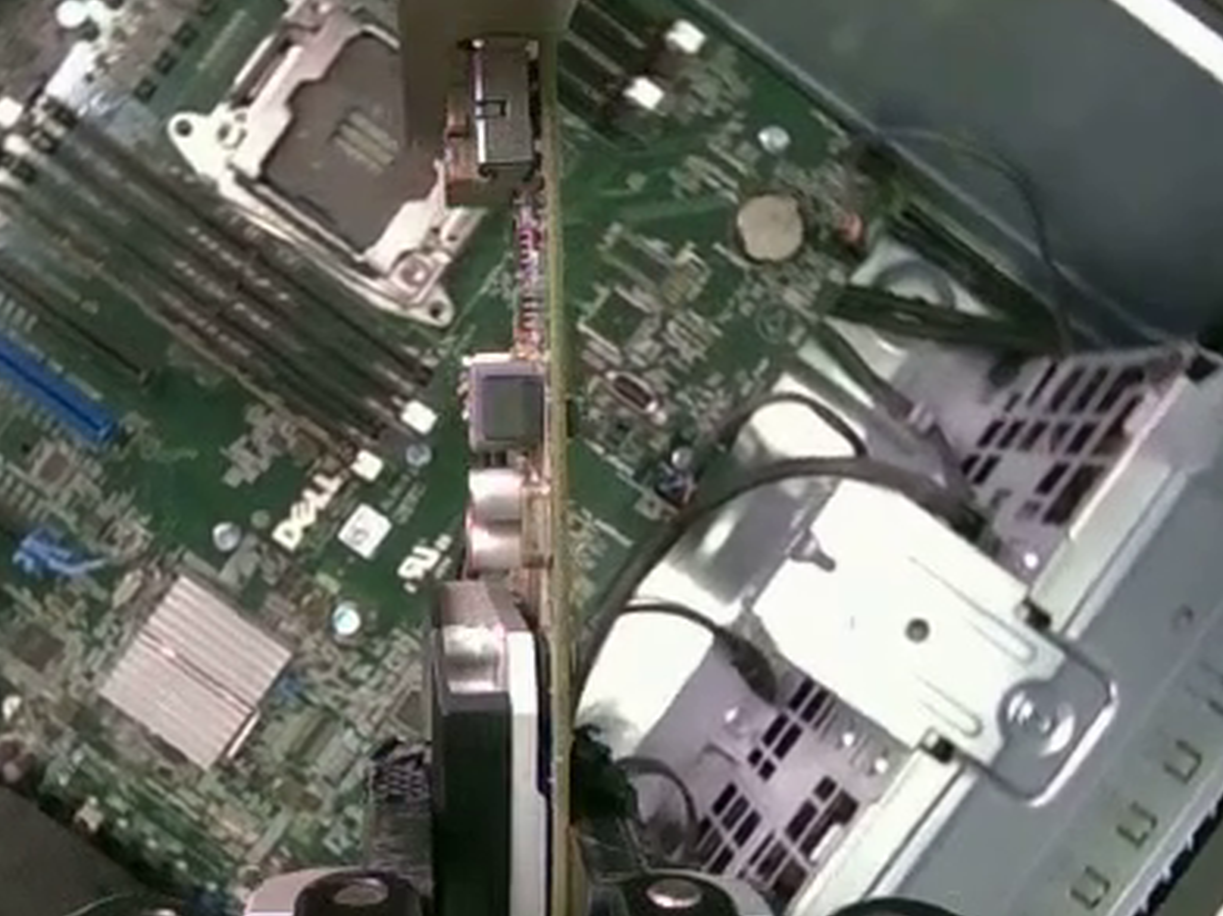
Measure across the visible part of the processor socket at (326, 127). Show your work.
Real span: about 8.3 cm
Endpoints: (246, 69), (471, 233)
Span in pixels = sqrt((471 - 246)^2 + (233 - 69)^2) = 278 px
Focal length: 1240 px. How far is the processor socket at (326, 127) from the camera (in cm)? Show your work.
Distance from the camera = focal length * real span / span in pixels = 1240 * 8.3 / 278 = 37.0 cm
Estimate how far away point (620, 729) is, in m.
0.387
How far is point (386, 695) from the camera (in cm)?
37.5
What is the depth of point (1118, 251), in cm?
33.4
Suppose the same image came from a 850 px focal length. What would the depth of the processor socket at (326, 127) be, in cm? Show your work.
Distance from the camera = focal length * real span / span in pixels = 850 * 8.3 / 278 = 25.4 cm
